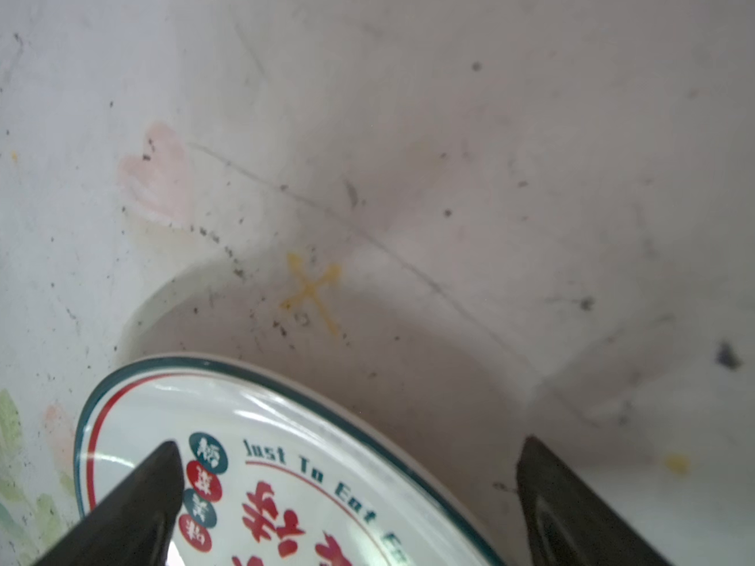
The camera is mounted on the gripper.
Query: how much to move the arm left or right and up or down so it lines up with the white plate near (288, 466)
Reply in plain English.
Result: Go 20 millimeters to the left and 26 millimeters down.
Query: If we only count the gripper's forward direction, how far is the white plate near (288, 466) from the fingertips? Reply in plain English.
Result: Looks like 16 millimeters.
